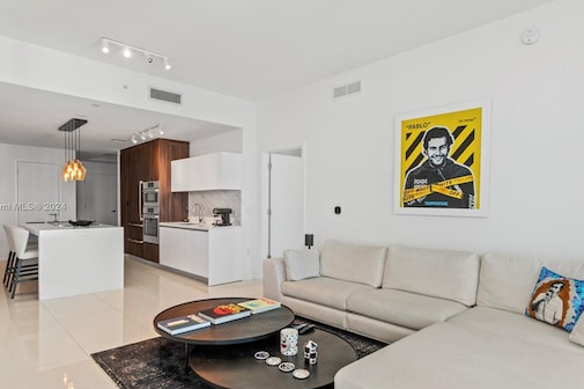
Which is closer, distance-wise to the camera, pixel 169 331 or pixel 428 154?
pixel 169 331

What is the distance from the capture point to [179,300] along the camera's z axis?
4.67 meters

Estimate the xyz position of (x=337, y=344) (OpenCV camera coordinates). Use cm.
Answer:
(32, 107, 254)

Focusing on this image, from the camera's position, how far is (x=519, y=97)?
3.18 meters

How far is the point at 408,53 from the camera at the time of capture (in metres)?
3.96

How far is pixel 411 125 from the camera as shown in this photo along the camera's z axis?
3881 millimetres

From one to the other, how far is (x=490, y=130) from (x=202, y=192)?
16.7ft

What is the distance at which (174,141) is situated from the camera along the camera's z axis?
24.0 ft

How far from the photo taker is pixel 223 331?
2.49 meters

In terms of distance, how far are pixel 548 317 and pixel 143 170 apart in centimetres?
723

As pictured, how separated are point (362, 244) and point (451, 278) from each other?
1.19 metres

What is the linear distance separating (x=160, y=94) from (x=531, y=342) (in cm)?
465

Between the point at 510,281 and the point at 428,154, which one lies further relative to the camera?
the point at 428,154

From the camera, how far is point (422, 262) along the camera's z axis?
11.3 ft

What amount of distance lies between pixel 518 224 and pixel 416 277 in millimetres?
978

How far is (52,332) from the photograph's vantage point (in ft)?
11.3

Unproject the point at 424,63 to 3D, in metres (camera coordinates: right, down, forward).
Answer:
(1.38, -1.36, 3.82)

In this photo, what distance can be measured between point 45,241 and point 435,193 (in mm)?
4865

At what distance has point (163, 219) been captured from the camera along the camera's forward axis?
710 centimetres

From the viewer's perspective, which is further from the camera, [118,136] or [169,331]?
[118,136]

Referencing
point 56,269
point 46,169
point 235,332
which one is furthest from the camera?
point 46,169

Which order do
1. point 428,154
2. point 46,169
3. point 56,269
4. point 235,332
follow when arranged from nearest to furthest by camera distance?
1. point 235,332
2. point 428,154
3. point 56,269
4. point 46,169

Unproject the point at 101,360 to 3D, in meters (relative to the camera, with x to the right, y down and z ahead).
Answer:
(-1.53, 1.33, 2.83)
